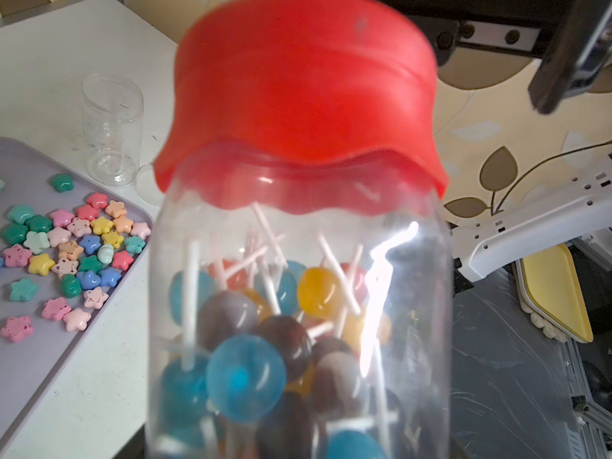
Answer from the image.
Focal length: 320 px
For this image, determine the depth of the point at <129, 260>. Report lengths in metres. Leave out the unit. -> 0.371
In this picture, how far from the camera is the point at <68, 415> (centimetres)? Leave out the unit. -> 27.9
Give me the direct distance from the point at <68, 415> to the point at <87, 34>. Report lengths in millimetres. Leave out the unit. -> 570
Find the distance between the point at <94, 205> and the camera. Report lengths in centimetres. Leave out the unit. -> 38.5
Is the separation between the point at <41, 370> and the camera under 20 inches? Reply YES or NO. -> YES
